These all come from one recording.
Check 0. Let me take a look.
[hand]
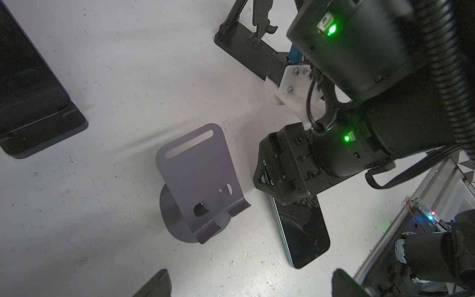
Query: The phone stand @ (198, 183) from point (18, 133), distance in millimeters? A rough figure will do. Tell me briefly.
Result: approx 184 mm
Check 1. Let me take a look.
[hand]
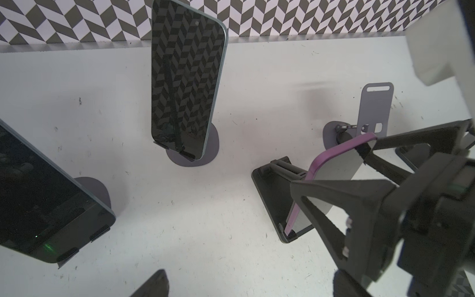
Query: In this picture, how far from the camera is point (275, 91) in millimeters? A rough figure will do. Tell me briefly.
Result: 388 mm.
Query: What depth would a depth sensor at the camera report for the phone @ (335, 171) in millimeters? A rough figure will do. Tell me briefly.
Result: It's 171 mm away.
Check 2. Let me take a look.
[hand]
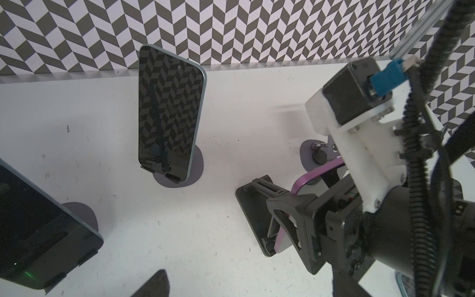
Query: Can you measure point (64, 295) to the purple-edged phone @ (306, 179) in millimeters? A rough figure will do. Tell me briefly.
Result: Looks like 313 mm.
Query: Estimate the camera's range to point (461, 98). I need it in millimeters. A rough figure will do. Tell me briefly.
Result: It's 533 mm away.
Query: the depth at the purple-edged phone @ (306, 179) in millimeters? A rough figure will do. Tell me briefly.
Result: 174 mm from the camera.
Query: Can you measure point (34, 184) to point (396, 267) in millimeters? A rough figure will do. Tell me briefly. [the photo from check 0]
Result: 461 mm or so.
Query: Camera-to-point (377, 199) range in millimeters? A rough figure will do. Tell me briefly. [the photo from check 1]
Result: It's roughly 94 mm from the lens.
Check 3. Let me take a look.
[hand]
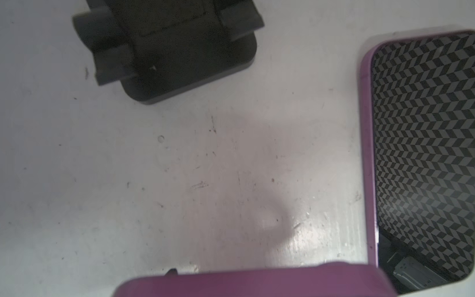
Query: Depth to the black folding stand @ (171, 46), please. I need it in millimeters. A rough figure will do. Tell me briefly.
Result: It's about 99 mm away.
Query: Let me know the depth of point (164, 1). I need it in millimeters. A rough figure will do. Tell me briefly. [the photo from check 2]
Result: It's roughly 363 mm from the lens.
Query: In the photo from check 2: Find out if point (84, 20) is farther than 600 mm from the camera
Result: No
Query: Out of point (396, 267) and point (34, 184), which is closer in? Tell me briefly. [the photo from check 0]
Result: Looks like point (34, 184).
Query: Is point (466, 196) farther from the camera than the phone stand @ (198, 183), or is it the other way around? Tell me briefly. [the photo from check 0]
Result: Looks like point (466, 196).
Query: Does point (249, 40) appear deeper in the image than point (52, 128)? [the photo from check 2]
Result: Yes
